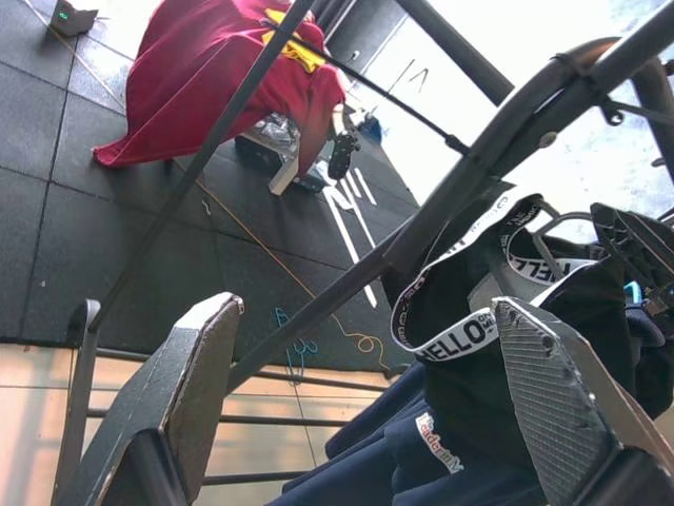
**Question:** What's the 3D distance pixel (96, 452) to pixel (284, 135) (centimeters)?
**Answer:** 154.9

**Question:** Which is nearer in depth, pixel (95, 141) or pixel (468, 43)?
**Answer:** pixel (468, 43)

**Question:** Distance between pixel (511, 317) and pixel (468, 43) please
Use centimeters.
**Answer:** 26.4

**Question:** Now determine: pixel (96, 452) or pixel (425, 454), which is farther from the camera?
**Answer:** pixel (425, 454)

